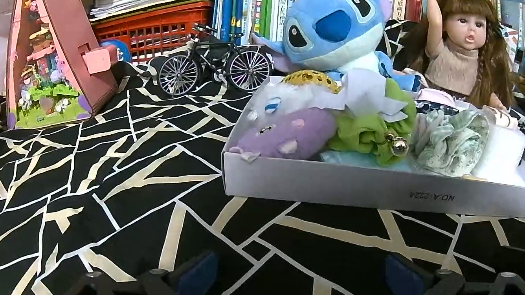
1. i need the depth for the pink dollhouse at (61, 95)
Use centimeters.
29.2 centimeters
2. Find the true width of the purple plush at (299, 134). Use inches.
1.1 inches
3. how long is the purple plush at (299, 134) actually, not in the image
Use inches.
2.7 inches
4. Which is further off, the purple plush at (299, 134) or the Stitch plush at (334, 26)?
the Stitch plush
